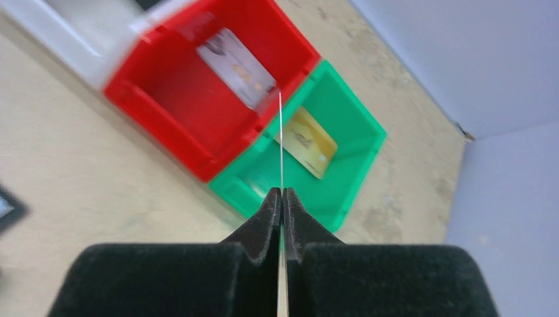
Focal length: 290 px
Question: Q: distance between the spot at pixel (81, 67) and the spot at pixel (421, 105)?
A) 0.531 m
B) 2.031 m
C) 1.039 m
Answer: A

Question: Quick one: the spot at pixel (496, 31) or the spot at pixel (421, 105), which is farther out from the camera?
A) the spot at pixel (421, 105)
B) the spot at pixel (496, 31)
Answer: A

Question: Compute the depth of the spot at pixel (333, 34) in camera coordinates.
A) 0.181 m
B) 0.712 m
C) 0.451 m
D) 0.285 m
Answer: C

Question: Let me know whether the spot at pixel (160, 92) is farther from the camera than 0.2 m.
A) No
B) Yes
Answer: B

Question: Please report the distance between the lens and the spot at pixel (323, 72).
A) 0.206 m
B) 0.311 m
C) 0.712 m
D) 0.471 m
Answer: B

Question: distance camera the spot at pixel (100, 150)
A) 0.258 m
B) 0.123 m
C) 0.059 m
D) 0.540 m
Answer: A

